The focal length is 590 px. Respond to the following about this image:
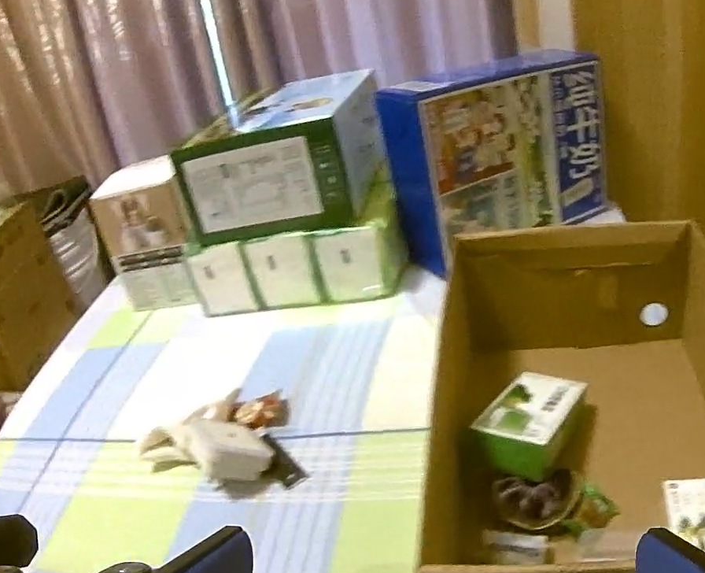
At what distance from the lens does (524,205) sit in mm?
702

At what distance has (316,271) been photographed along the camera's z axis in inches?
27.17

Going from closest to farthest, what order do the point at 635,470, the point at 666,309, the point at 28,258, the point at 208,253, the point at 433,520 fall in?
the point at 433,520 < the point at 635,470 < the point at 666,309 < the point at 208,253 < the point at 28,258

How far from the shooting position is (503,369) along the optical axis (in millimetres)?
529

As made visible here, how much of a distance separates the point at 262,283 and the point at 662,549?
25.28 inches

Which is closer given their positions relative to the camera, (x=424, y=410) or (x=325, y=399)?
(x=424, y=410)

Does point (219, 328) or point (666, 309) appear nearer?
point (666, 309)

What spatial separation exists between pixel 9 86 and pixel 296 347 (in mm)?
1763

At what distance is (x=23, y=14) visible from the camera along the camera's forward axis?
5.123 feet

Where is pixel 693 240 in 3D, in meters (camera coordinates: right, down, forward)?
(0.285, -0.049, 0.441)

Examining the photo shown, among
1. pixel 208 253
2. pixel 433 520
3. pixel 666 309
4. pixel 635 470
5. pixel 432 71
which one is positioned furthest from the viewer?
pixel 432 71

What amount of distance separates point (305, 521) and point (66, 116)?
5.578 feet

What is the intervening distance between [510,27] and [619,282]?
1174 millimetres

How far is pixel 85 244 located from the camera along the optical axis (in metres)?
1.70

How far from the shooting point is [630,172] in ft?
2.57

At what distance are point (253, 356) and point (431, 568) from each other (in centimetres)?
44.9

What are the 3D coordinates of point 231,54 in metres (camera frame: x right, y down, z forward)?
(-0.353, -0.657, 1.551)

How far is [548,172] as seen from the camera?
697 millimetres

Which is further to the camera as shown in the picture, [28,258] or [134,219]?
[28,258]

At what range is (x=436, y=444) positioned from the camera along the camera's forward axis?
12.13 inches

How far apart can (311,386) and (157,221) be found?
320 millimetres

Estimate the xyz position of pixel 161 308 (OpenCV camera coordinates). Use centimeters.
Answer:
(-27.1, 2.4, 80.6)

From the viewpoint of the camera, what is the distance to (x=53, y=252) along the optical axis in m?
1.58
